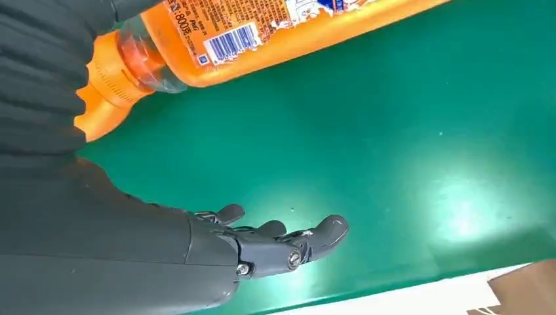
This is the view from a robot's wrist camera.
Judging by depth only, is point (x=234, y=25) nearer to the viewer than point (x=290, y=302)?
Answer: yep
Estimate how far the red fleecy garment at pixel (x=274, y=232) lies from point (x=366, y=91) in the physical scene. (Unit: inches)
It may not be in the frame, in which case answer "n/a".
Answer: n/a
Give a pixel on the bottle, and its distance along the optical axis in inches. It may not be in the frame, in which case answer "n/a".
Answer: (x=275, y=33), 6.8 inches
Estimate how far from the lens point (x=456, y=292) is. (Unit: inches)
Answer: I'd say 24.9 inches.
